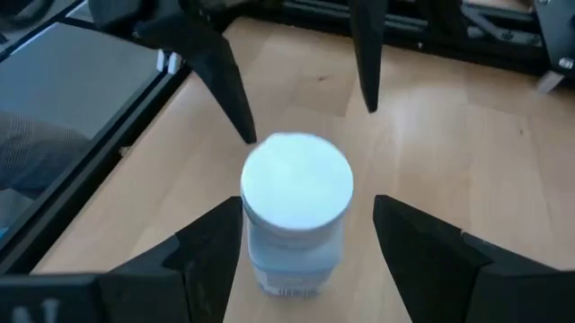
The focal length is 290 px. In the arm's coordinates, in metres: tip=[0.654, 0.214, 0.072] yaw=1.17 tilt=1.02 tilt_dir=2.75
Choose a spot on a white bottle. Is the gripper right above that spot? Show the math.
White bottle: pixel (295, 211)
Spot straight below the gripper: (314, 210)
Error right in the image ≈ -0.007 m
Error up in the image ≈ -0.006 m
Image right, in the arm's axes = (cos(yaw), sin(yaw)) = (cos(1.17), sin(1.17)) = (0.390, 0.921)
Image up, in the arm's axes = (-sin(yaw), cos(yaw)) = (-0.921, 0.390)
Move = error right * image right + error up * image up = -0.007 * (0.390, 0.921) + (-0.006) * (-0.921, 0.390) = (0.003, -0.009) m
New position = tip + move = (0.654, 0.214) + (0.003, -0.009) = (0.657, 0.205) m
Length of the move = sqrt(0.003^2 + (-0.009)^2) = 0.009 m
Lined up (within 0.02 m)? 0.009 < 0.02, so yes
